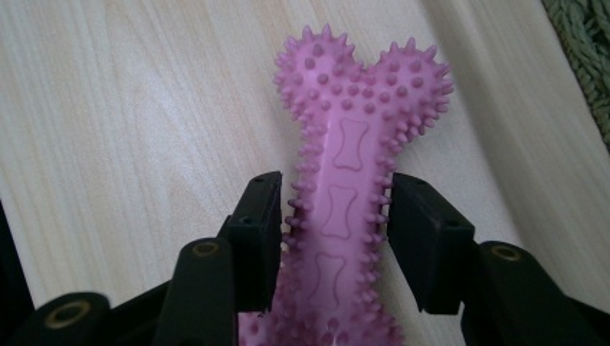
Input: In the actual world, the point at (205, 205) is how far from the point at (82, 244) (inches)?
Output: Around 2.1 inches.
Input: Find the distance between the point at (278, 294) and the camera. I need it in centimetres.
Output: Roughly 8.1 centimetres from the viewpoint.
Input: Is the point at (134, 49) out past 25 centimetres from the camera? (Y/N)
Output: N
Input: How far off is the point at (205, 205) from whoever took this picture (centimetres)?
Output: Close to 12.4 centimetres.
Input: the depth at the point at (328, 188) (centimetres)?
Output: Looks like 8.1 centimetres.
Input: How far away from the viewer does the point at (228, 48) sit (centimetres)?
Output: 12.8 centimetres.
